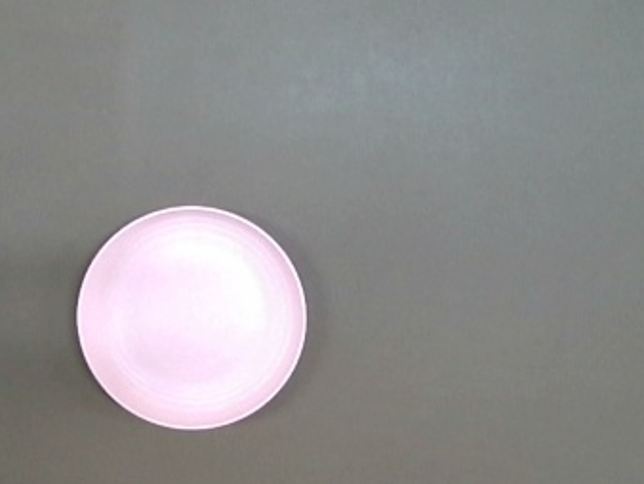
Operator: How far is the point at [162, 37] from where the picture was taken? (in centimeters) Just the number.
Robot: 61.8
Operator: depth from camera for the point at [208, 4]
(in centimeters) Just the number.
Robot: 62.0
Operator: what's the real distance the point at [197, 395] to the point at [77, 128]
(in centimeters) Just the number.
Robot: 25.5
